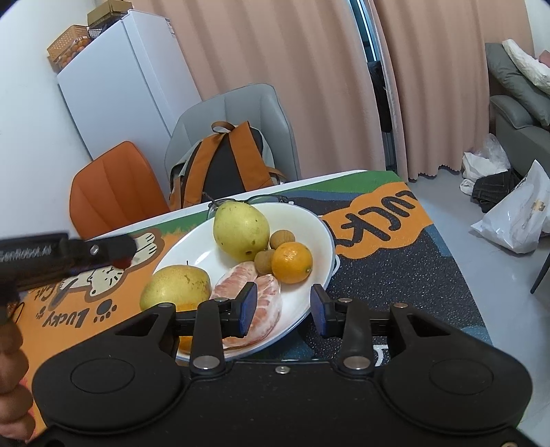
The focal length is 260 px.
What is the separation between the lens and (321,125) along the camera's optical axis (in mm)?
1376

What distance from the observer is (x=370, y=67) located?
48.51 inches

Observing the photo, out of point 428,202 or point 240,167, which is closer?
point 240,167

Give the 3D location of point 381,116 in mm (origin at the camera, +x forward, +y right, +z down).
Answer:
(1383, 607, -676)

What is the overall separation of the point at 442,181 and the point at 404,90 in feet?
2.167

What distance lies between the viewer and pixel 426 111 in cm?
123.7

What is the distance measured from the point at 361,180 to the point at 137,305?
36.8cm

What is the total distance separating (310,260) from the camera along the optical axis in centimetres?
23.2

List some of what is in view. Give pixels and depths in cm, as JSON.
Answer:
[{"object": "white plate", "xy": [309, 220], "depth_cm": 26.7}, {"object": "cat-print mat", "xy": [395, 248], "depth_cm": 24.9}]

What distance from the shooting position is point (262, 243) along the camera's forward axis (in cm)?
26.6

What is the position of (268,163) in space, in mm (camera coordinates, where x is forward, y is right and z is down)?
(662, -36, -168)

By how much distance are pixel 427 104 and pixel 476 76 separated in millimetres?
472

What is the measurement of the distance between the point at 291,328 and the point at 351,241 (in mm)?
140

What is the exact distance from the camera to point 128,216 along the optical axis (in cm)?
102.6

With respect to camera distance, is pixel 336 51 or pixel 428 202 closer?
pixel 336 51

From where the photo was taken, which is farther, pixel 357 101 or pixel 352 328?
pixel 357 101

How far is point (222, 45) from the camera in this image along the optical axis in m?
1.120

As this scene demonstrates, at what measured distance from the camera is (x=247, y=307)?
112 mm
